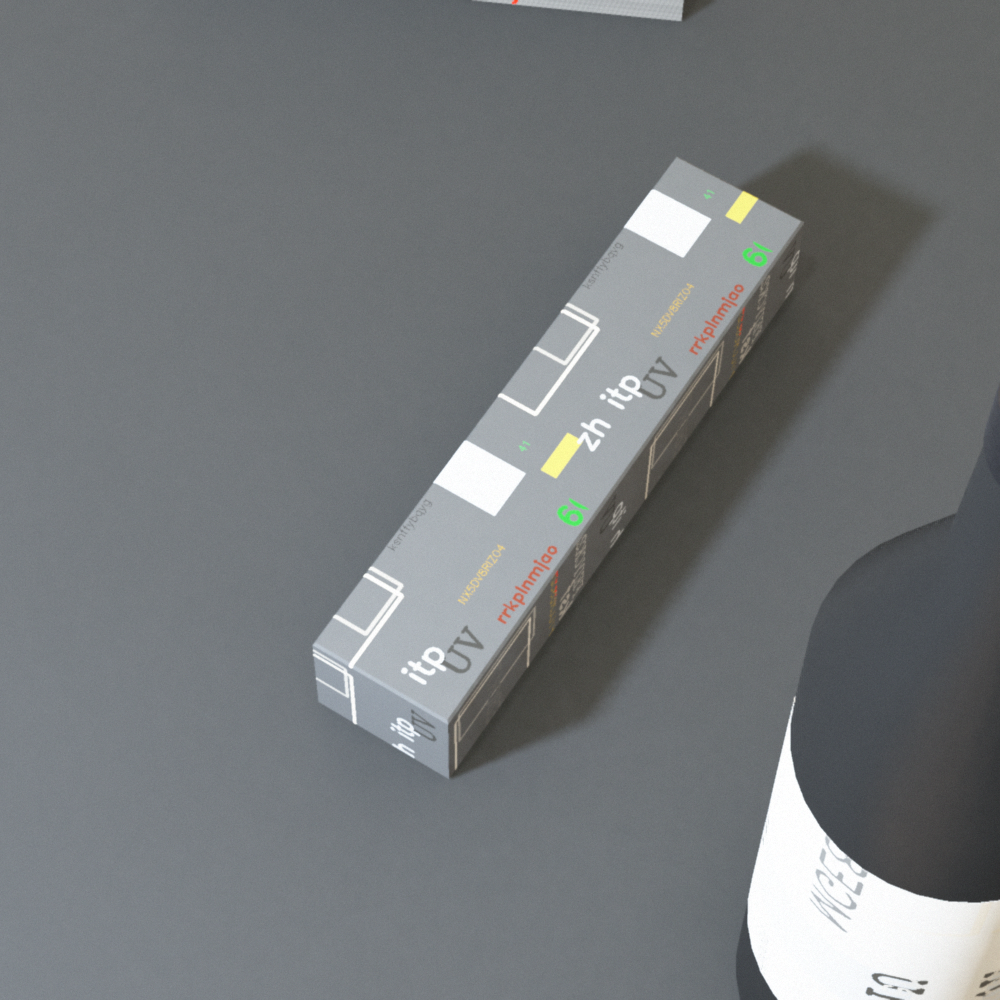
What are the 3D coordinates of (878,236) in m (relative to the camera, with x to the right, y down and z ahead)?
(0.118, -0.082, 0.901)

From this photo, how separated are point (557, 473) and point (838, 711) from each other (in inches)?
8.65

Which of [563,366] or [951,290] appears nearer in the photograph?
[563,366]

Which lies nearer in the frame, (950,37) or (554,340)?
(554,340)

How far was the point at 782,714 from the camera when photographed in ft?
2.694

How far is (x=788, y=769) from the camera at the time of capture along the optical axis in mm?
656

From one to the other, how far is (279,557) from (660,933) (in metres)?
0.159

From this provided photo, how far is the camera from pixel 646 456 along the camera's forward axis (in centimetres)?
82.8

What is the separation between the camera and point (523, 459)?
0.817 metres

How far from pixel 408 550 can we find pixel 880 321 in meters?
0.179

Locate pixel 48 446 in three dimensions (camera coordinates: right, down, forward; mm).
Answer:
(-135, -16, 862)

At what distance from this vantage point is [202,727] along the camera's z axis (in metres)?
0.817

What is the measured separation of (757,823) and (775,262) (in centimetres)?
16.7

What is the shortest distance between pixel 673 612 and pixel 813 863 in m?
0.186

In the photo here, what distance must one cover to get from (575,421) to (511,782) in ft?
0.342

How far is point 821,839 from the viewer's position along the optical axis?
646 millimetres

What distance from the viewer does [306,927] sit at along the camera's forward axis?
789 mm

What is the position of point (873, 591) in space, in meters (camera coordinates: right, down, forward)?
(0.078, 0.019, 0.603)

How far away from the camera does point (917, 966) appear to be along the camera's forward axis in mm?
671

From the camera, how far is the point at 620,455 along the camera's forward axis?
81.8cm
